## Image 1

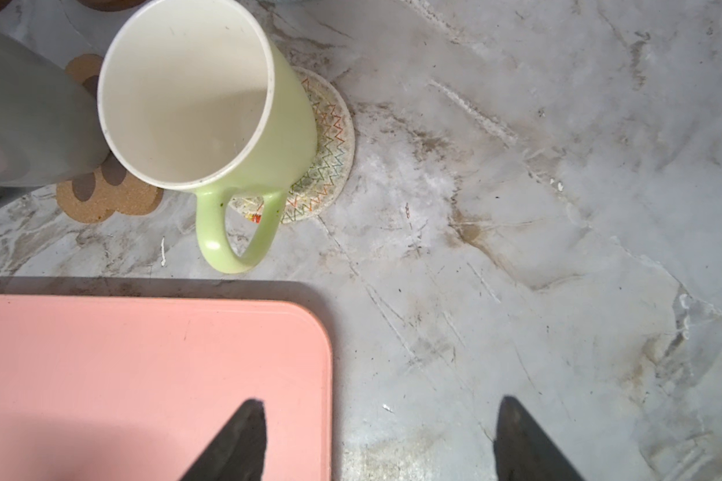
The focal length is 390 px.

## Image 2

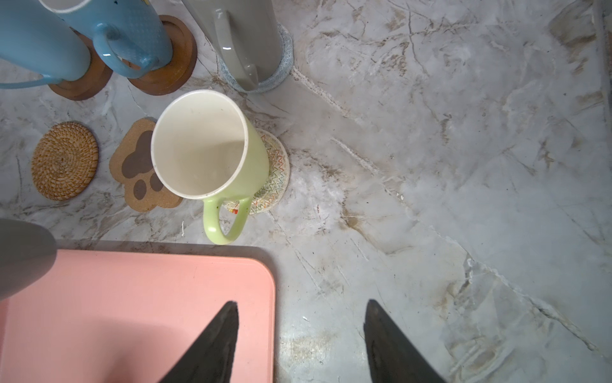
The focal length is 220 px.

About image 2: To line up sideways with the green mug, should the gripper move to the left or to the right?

Left

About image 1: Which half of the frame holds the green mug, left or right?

Left

